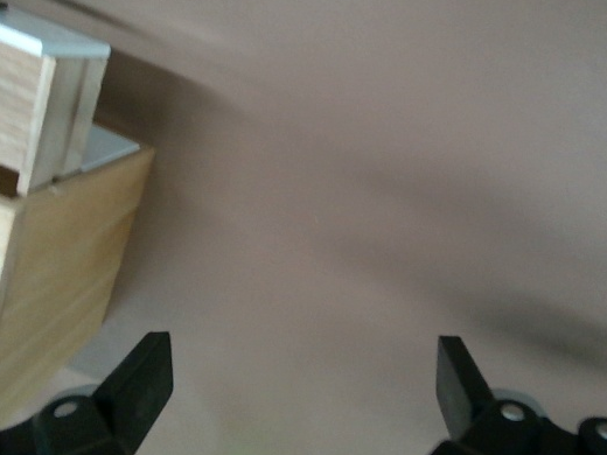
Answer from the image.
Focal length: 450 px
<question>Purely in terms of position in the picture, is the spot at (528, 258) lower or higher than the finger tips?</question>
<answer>higher</answer>
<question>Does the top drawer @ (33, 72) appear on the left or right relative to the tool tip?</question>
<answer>left</answer>
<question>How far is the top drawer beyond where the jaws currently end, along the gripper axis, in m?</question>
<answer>about 0.162 m</answer>
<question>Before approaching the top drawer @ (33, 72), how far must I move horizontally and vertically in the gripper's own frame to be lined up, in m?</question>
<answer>0.198 m left; 0.116 m up</answer>
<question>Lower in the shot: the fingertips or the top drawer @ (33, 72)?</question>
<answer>the fingertips</answer>
